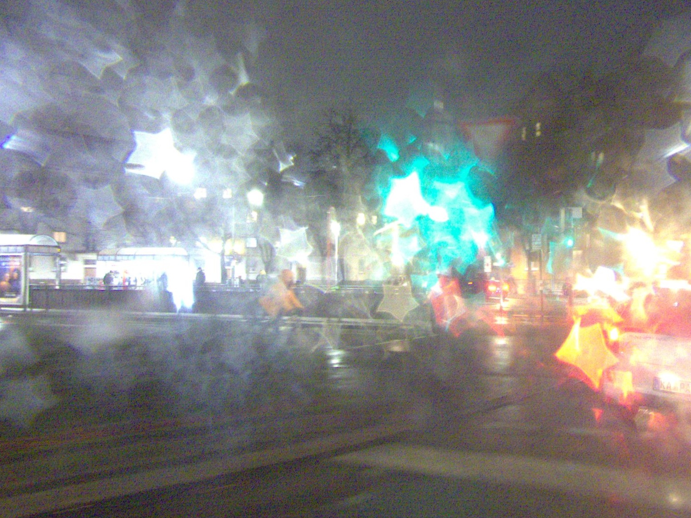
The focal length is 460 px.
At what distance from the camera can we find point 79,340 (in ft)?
15.2

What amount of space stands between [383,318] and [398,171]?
1853cm

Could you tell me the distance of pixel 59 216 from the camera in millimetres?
53170

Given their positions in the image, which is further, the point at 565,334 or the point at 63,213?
the point at 63,213

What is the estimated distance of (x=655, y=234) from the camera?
30.6m

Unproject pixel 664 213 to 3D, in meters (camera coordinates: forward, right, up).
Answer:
(30.14, 21.59, 2.98)

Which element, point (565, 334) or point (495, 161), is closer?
point (495, 161)

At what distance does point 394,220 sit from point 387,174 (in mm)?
4564

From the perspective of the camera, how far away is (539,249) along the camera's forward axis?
20.0m

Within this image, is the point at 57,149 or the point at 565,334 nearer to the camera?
the point at 565,334

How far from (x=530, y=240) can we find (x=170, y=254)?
1882cm

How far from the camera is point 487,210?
6.48 m

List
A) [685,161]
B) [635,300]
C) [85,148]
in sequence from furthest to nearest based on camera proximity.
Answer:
[85,148] > [685,161] > [635,300]

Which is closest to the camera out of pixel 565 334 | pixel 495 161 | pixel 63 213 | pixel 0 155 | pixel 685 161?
pixel 495 161

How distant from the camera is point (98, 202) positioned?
5524cm

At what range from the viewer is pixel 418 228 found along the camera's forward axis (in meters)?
6.64

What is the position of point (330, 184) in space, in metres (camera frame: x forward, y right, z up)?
(38.78, -1.24, 6.01)

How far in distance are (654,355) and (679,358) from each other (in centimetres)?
19

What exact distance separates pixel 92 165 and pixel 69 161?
223cm

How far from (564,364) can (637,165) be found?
2645 cm

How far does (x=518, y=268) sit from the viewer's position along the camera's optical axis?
3756 cm

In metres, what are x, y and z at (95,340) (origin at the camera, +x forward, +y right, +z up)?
(4.94, -2.64, -0.84)

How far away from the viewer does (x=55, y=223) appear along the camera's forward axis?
5300cm
